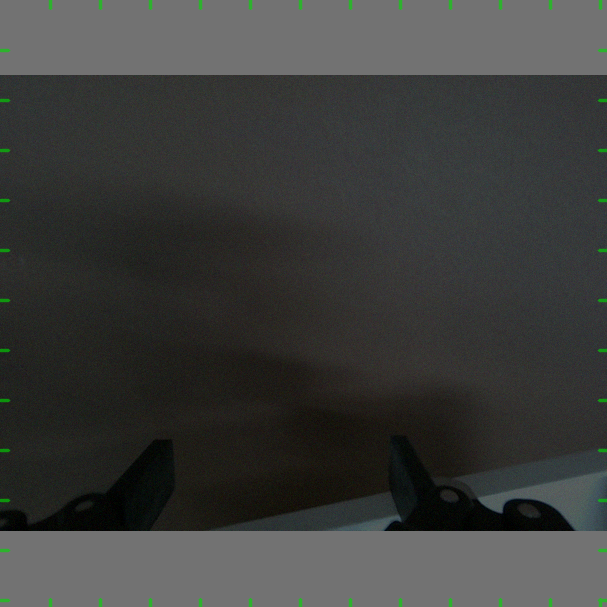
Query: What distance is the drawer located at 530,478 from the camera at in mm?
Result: ~142 mm.
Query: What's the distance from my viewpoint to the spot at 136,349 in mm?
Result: ~204 mm.
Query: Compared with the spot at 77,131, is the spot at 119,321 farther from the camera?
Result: Yes.
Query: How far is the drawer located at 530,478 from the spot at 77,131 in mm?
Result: ~248 mm.
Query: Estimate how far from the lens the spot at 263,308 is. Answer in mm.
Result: ~198 mm.
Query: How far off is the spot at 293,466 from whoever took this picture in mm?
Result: ~227 mm.
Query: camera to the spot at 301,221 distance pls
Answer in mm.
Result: ~186 mm.
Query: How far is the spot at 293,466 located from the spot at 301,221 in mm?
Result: ~147 mm.
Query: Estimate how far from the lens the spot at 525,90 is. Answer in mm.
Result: ~170 mm.
